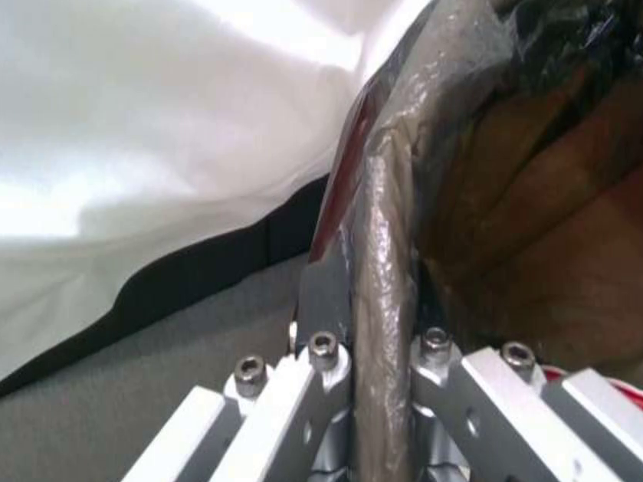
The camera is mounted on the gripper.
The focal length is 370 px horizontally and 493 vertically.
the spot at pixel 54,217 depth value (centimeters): 19.5
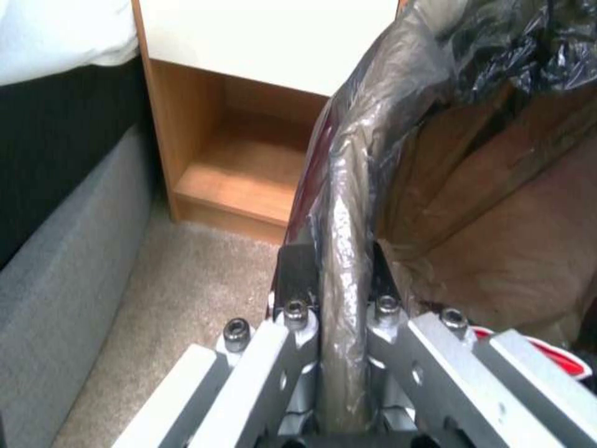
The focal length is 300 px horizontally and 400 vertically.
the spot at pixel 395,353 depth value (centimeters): 9.7
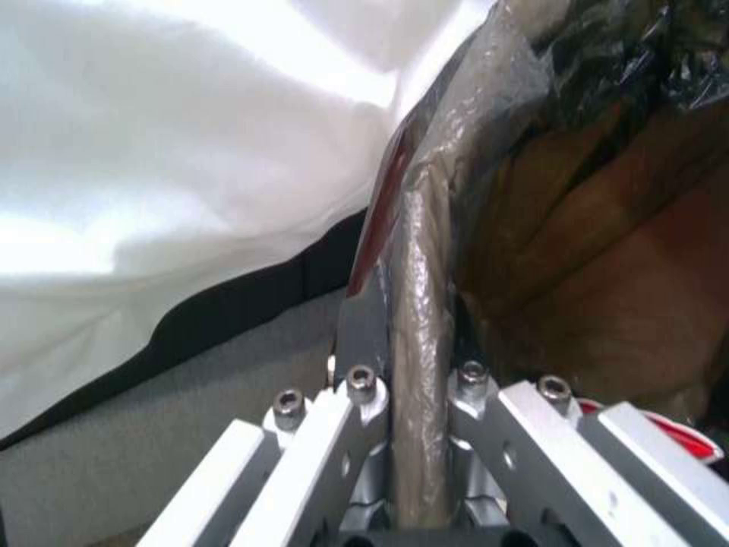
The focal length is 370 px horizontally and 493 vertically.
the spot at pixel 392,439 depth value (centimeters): 10.2
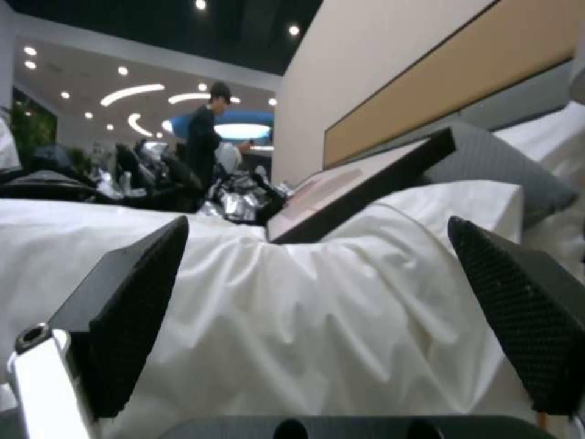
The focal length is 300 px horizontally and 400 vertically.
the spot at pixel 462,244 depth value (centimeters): 11.1
